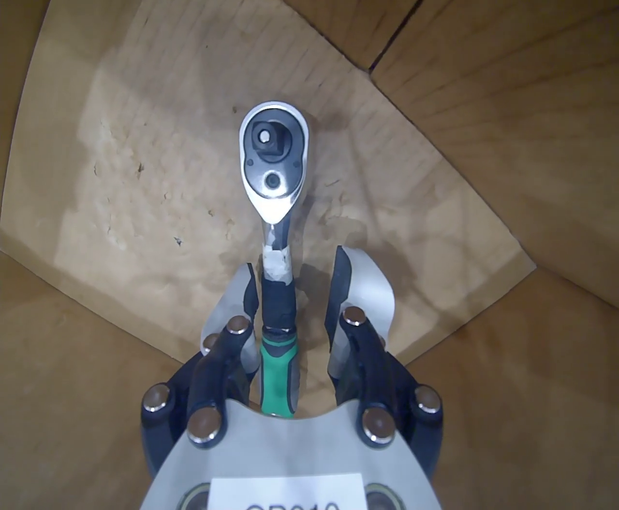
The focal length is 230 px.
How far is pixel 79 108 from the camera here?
0.418 feet

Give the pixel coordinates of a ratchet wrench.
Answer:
(273, 159)

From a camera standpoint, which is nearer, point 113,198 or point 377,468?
point 377,468

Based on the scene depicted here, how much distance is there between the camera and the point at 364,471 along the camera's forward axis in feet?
0.176

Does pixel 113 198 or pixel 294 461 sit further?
pixel 113 198

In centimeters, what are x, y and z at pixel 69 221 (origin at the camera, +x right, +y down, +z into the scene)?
(-16.6, -2.3, 15.7)

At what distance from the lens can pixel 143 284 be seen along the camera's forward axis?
0.177m

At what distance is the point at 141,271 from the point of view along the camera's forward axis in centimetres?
17.3

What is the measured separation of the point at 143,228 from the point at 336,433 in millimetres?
169

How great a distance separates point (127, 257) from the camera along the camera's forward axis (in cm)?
16.8

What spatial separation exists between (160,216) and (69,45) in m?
0.109

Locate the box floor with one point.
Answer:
[144, 183]

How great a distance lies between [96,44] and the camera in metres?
0.114

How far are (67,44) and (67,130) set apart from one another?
0.160 ft

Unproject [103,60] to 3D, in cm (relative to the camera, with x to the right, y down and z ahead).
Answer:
(-11.2, -11.0, 11.8)

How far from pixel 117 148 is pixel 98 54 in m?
0.051

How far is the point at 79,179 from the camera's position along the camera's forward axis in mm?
146

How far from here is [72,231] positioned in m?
0.160
